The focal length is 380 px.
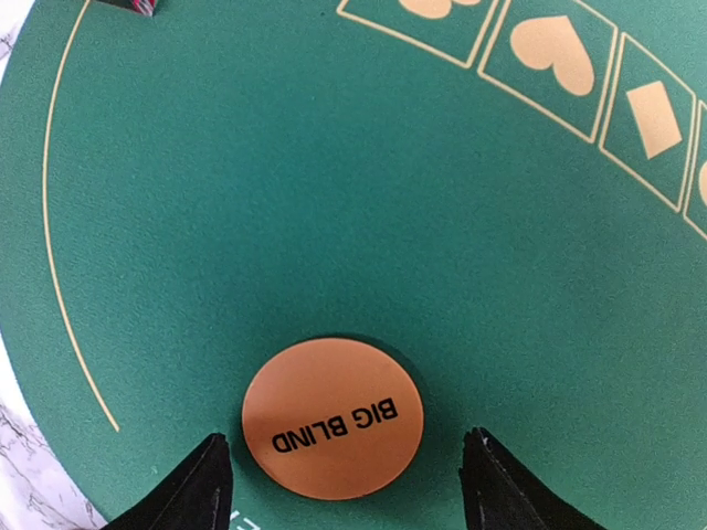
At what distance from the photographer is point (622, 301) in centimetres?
9.8

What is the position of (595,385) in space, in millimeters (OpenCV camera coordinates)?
(80, 39, 98)

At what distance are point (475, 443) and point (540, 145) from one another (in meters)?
0.084

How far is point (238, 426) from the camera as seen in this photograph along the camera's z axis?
0.321 ft

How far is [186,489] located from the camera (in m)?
0.065

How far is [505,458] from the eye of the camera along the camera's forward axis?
7.5 cm

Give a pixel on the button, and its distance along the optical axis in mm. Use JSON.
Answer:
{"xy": [330, 419], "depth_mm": 94}

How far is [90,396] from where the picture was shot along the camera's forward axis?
0.098 meters

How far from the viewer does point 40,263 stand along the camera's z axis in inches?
3.83

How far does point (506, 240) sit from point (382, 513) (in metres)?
0.089

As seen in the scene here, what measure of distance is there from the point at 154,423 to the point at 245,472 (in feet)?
0.102

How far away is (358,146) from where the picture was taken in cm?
9.7

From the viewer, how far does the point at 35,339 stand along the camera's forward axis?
9.8cm

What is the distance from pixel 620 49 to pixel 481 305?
0.108 m

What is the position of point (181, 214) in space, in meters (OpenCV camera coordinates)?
(-0.045, -0.013, 0.097)
